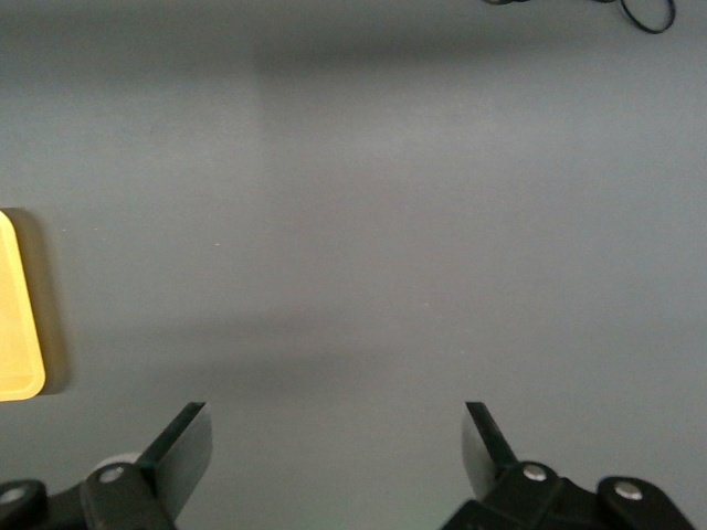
Question: how far away is the surface at (x=492, y=252) from the camera in this shot
Answer: 22.4 inches

Question: camera to the surface at (x=167, y=456) distance pls
Answer: 4.6 inches

Question: Depth of the surface at (x=409, y=431) from the viewer?
Answer: 24.1 inches

Question: Depth reading at the surface at (x=114, y=210)?
Answer: 22.0 inches

Question: Please report the distance between the lens and the surface at (x=49, y=272).
Answer: 22.5 inches

